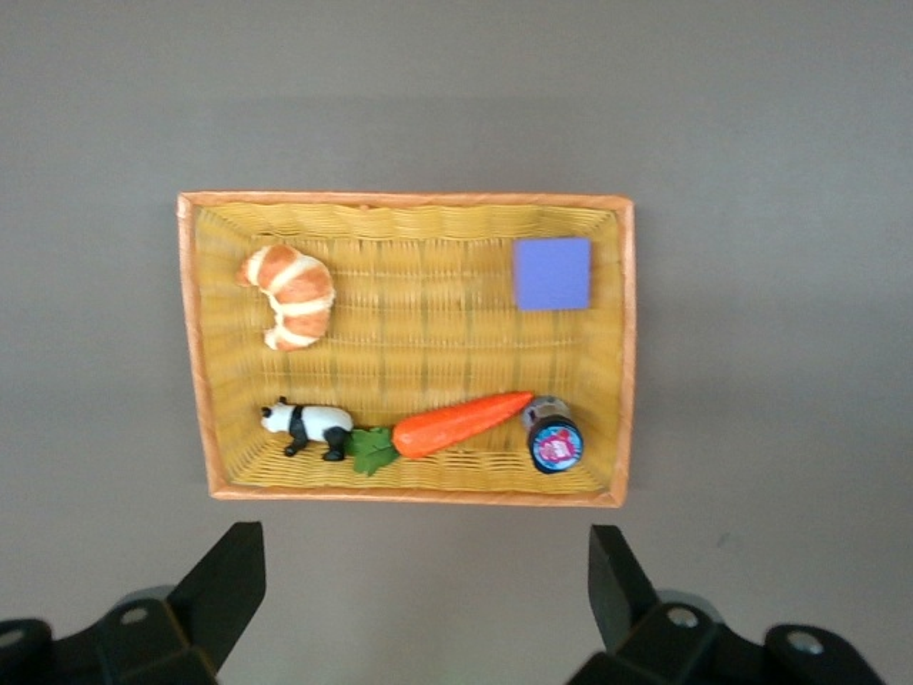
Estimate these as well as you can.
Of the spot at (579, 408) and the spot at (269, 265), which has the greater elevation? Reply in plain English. The one that's higher is the spot at (269, 265).
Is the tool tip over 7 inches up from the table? yes
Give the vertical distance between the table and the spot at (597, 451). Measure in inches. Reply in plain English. Measured up from the table, the spot at (597, 451) is at 1.7 inches.
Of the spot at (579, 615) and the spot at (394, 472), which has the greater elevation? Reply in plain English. The one that's higher is the spot at (394, 472).
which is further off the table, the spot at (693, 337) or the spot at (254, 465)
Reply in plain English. The one that's higher is the spot at (254, 465).
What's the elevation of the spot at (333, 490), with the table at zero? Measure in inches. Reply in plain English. The spot at (333, 490) is 2.5 inches above the table.
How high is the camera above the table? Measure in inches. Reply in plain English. The camera is 21.6 inches above the table.
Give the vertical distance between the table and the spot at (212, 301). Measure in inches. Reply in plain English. Measured up from the table, the spot at (212, 301) is at 1.5 inches.
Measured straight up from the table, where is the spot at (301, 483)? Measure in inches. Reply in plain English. Relative to the table, the height of the spot at (301, 483) is 2.1 inches.
